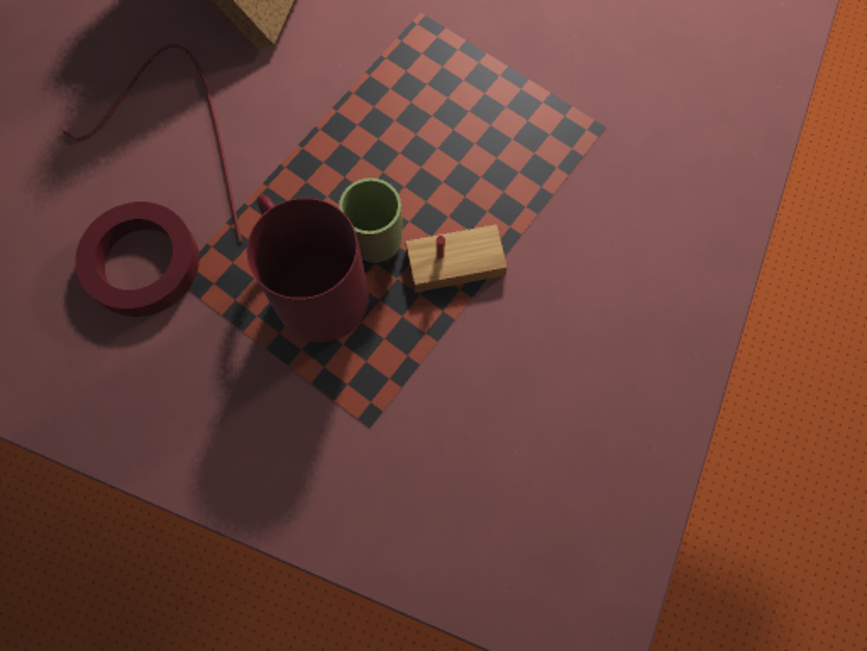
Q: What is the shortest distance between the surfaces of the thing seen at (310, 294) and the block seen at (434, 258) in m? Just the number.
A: 0.045
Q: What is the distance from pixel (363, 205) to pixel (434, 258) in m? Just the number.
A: 0.089
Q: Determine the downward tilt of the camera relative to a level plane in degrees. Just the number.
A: 72
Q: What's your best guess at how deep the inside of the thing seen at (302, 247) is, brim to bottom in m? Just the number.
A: 0.115
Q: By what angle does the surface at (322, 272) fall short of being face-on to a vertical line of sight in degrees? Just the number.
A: 0
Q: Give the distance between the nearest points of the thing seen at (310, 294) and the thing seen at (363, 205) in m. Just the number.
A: 0.007
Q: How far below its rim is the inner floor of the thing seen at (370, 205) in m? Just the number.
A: 0.066
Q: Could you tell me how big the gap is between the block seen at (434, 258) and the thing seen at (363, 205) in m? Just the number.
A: 0.006
